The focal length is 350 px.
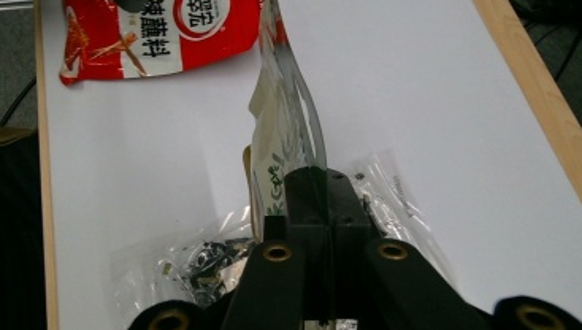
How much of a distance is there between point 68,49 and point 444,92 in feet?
1.287

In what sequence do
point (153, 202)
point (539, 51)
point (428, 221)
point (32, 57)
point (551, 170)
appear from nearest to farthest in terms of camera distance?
point (153, 202) < point (428, 221) < point (551, 170) < point (32, 57) < point (539, 51)

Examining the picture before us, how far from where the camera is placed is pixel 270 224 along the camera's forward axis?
0.090 metres

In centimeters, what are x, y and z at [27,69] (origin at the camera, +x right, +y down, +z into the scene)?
(-80.3, -29.3, 103.1)

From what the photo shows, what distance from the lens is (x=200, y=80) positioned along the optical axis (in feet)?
1.165

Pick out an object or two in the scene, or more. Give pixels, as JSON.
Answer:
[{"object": "pouch", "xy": [281, 140]}]

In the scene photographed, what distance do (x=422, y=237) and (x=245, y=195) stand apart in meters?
0.171

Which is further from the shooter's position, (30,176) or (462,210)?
(30,176)

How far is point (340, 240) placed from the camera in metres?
0.078

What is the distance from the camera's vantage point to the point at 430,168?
35.6 centimetres

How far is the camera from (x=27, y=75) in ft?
3.361

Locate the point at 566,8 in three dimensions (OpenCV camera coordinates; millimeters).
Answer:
(1045, -592, 1335)

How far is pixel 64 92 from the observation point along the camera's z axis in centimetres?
33.1

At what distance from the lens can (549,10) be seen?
54.43 inches

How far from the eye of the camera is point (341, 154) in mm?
348

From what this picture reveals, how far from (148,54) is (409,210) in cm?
30.3

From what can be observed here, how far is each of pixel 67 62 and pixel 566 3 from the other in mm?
1679

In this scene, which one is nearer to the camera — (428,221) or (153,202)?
(153,202)
